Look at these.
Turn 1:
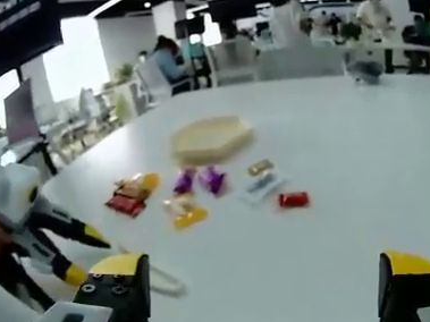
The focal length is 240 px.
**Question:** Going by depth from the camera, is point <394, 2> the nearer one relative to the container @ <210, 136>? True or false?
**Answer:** false

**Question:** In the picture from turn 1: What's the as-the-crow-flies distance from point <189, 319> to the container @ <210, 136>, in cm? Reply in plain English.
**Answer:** Straight-line distance, point <189, 319> to the container @ <210, 136>: 46.1 cm.

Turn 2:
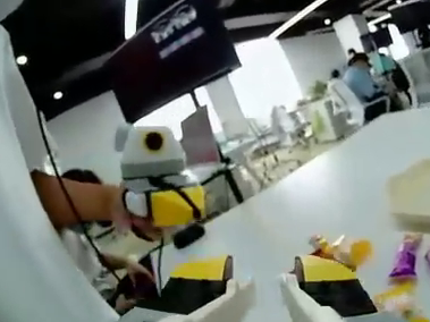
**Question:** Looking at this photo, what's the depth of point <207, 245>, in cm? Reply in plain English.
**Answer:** The image puts point <207, 245> at a depth of 57.4 cm.

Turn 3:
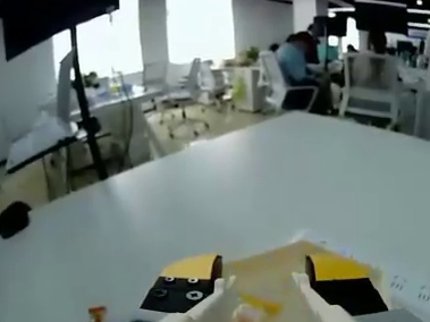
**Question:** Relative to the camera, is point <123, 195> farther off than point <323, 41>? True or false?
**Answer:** false

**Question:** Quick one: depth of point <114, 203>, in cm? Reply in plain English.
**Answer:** Point <114, 203> appears at a camera distance of 48.3 cm.

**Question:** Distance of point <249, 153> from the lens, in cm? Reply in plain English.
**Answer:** The estimated depth of point <249, 153> from the camera is 63.0 cm.

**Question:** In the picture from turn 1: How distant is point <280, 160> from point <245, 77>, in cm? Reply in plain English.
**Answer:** Going straight from point <245, 77> to point <280, 160> covers 195.0 cm.

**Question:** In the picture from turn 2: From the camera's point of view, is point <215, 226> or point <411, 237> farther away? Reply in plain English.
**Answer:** Between point <411, 237> and point <215, 226>, the object deeper in the scene is point <215, 226>.

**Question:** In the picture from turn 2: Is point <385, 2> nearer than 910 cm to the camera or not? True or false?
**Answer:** true

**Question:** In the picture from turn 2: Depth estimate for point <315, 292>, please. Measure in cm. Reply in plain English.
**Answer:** The z-distance from the camera to point <315, 292> is 7.2 cm.

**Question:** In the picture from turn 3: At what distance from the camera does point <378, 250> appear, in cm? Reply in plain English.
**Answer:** Point <378, 250> has a depth from the camera of 26.8 cm.

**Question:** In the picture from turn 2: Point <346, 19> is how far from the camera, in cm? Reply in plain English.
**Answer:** The estimated depth of point <346, 19> from the camera is 450.1 cm.

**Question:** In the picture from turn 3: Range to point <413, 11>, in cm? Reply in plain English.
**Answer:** The distance from the camera to point <413, 11> comes out to 351.4 cm.

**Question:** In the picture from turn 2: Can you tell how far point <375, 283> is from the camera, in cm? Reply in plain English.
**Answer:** The distance from the camera to point <375, 283> is 22.4 cm.

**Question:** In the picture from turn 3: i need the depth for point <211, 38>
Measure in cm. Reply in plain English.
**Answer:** The image puts point <211, 38> at a depth of 491.8 cm.

